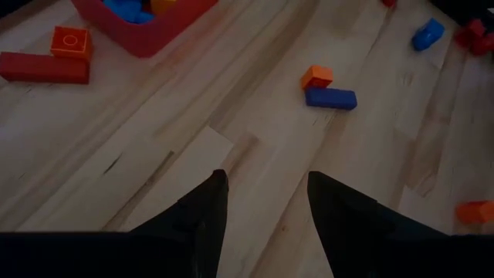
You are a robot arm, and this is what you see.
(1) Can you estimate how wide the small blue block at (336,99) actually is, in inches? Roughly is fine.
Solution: Best guess: 1 in.
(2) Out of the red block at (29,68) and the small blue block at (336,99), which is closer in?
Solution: Looks like the red block.
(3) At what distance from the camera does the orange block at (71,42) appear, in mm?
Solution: I'd estimate 270 mm.
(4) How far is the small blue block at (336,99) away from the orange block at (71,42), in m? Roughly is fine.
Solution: roughly 0.33 m
